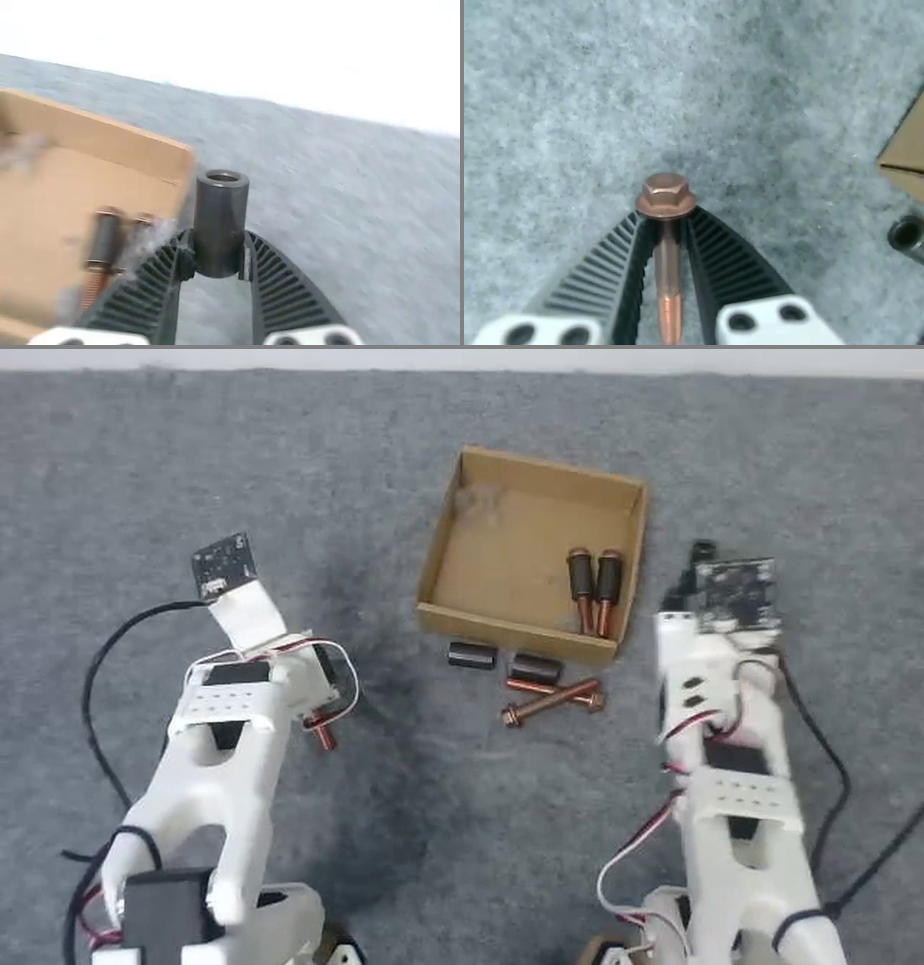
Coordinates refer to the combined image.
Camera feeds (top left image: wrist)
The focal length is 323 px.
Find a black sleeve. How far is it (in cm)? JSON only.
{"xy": [221, 216], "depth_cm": 10.9}
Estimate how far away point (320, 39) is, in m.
0.38
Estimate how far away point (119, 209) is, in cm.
24.6
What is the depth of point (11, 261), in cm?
20.3
